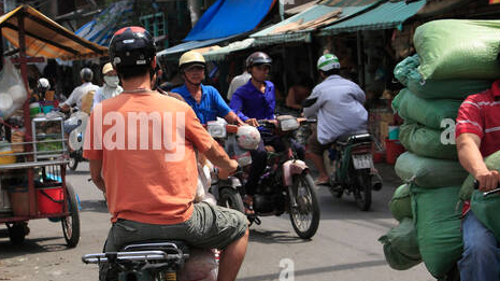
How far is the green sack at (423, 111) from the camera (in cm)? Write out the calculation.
Endpoints: (392, 103), (457, 115)
Real span ≈ 32.2 cm
Apparent span = √((457 − 392)² + (115 − 103)²) = 66 px
Focal length ≈ 1130 px
Depth = focal length × real span ÷ apparent span = 1130 × 32.2 ÷ 66 = 551.3 cm
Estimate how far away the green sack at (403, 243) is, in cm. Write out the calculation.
Endpoints: (397, 222), (411, 268)
Real span ≈ 24.0 cm
Apparent span = √((411 − 397)² + (268 − 222)²) = 48 px
Depth = focal length × real span ÷ apparent span = 1130 × 24.0 ÷ 48 = 565.0 cm
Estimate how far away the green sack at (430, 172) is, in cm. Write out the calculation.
Endpoints: (394, 166), (465, 178)
Real span ≈ 34.1 cm
Apparent span = √((465 − 394)² + (178 − 166)²) = 72 px
Depth = focal length × real span ÷ apparent span = 1130 × 34.1 ÷ 72 = 535.2 cm
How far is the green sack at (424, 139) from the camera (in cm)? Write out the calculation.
Endpoints: (399, 139), (453, 139)
Real span ≈ 26.1 cm
Apparent span = 453 − 399 = 54 px
Depth = focal length × real span ÷ apparent span = 1130 × 26.1 ÷ 54 = 546.2 cm
